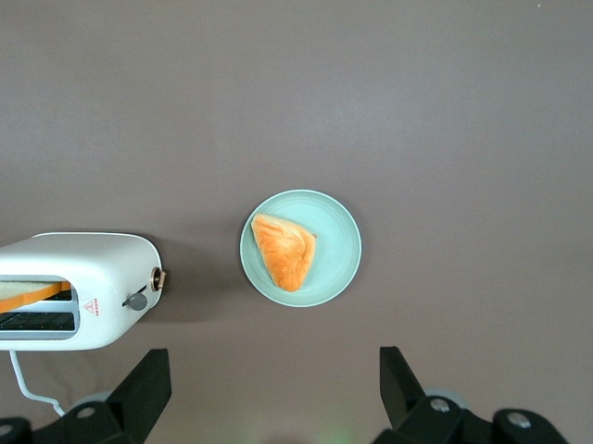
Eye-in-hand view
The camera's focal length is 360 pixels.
Quick check: the plate seen at 337,246 wider than 10 centimetres? Yes.
What's the distance between the toaster seen at 74,289 and the small round knob seen at 158,279? Give it in cm. Reply in plain English. Roughly 13.6 centimetres.
Not the pixel distance, the real one: how far is the plate seen at 337,246 from the small grey nub seen at 138,302? Give it in cm. Reply in plain English. I get 31.7 centimetres.
What is the distance between the camera and the plate seen at 337,246? Give it in cm. Reply in plain English. The plate seen at 337,246 sits about 60.8 centimetres away.
Tell me how far into the scene the toaster seen at 74,289 sits, measured from the camera. Give it in cm. Reply in plain English. That's 45.8 centimetres.
